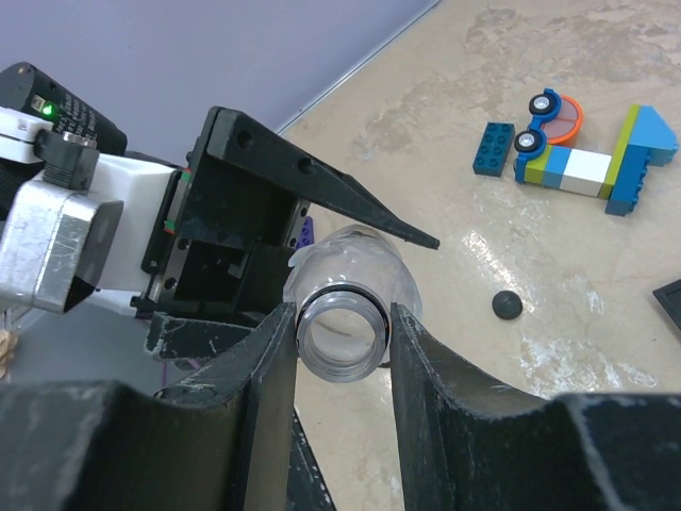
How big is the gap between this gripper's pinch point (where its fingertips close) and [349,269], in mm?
15

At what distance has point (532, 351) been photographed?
419 millimetres

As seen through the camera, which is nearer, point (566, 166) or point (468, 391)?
point (468, 391)

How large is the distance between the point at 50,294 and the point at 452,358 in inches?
5.24

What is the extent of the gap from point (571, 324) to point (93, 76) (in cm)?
66.7

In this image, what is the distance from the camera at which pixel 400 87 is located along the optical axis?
61.8cm

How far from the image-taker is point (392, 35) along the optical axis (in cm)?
69.1

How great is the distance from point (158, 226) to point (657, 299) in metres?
0.430

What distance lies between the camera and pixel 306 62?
685mm

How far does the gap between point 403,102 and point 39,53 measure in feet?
1.564

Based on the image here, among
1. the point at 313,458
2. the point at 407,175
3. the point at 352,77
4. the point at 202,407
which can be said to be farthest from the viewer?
the point at 352,77

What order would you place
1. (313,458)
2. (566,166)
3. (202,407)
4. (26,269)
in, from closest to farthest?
(202,407) < (26,269) < (566,166) < (313,458)

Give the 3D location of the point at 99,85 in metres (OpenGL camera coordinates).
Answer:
(-0.346, 0.245, -0.574)

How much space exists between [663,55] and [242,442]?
60.5cm

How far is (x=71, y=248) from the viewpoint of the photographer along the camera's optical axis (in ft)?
0.460

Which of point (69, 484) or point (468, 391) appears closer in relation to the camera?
point (69, 484)

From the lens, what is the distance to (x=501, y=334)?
43.8 centimetres

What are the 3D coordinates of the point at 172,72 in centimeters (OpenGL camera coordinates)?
(-25.7, 27.6, -60.5)

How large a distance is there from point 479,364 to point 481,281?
0.299 feet

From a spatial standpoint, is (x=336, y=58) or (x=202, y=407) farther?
(x=336, y=58)

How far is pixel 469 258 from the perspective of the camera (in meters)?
0.481

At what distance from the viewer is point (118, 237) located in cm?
17.1

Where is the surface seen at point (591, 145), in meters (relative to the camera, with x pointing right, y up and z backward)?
(0.273, 0.131, -0.467)

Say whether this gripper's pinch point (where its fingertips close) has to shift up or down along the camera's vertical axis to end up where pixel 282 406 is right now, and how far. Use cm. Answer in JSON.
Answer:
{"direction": "down", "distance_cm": 2.0}

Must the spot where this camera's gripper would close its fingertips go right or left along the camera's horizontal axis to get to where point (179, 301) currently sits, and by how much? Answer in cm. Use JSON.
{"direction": "left", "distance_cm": 7.6}

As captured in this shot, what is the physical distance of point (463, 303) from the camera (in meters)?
0.466

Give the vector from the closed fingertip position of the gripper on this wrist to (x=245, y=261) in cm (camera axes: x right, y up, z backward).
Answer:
(-5.1, 1.8, -6.2)
